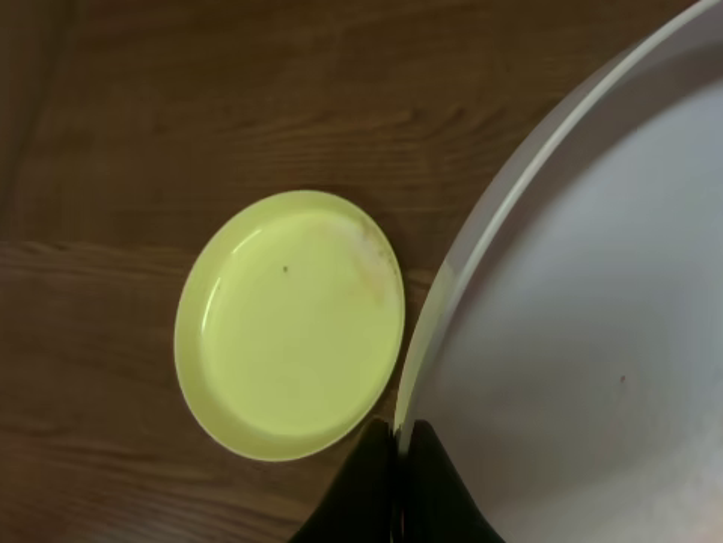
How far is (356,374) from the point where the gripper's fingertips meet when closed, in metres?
0.228

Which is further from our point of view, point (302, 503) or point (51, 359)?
point (51, 359)

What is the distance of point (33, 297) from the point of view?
49.8 centimetres

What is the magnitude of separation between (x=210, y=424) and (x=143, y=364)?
10.4cm

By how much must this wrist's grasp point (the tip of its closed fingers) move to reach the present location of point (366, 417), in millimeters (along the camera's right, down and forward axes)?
(-2, 59, 219)

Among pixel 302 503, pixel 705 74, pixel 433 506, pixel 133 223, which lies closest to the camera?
pixel 433 506

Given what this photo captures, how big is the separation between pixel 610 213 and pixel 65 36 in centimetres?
69.0

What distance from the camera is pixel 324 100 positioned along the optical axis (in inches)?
15.76

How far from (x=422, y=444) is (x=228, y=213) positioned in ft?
1.191

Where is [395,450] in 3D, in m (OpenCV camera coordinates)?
(0.006, 0.031, 0.084)

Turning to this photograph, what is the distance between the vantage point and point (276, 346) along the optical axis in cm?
35.4

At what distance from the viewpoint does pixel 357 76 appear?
15.42 inches

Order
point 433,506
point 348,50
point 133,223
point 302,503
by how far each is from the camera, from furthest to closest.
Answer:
point 133,223
point 348,50
point 302,503
point 433,506

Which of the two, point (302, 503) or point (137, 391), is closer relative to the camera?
point (302, 503)

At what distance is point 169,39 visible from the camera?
1.684 feet

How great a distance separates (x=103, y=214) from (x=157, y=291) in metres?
0.119

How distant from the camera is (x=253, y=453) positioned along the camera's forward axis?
32.4 centimetres

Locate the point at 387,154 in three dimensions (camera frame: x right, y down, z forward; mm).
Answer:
(20, -86, 360)

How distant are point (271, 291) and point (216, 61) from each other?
0.249 m

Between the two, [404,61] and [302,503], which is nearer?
[302,503]

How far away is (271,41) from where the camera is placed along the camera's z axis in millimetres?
446

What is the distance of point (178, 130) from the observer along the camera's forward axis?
469 mm

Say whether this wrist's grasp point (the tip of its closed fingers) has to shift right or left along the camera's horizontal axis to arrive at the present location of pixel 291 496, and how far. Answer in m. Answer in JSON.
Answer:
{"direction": "left", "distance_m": 0.052}

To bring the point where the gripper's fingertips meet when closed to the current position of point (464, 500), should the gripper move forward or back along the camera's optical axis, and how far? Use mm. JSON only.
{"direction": "back", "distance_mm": 32}

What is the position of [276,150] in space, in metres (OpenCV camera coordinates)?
(-0.069, -0.100, 0.409)

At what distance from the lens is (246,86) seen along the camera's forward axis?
1.459 feet

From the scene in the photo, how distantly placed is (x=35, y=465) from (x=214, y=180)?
0.289 m
